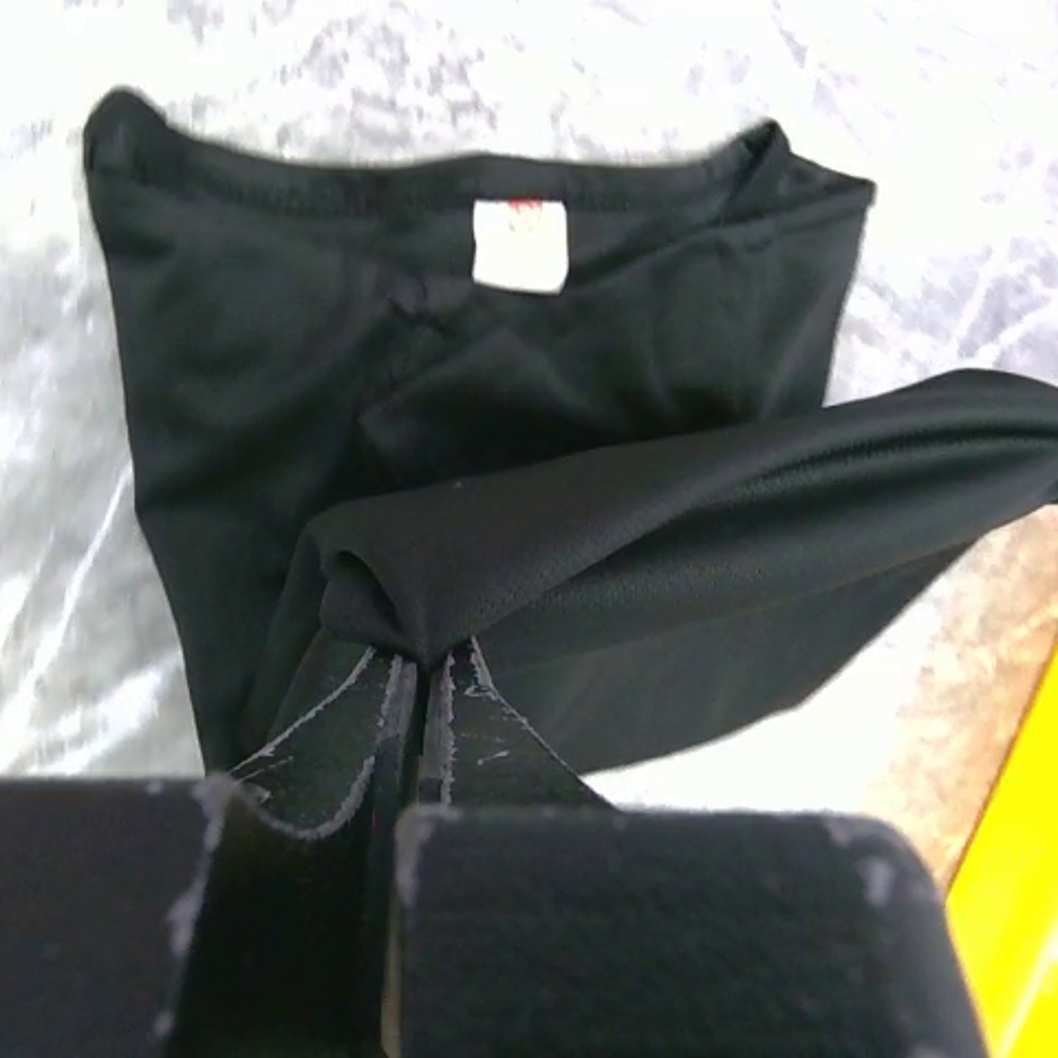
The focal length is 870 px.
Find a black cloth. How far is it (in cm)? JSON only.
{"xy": [776, 523], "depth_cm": 18.9}
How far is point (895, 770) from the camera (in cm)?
45.3
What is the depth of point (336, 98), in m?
0.22
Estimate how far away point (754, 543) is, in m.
0.19
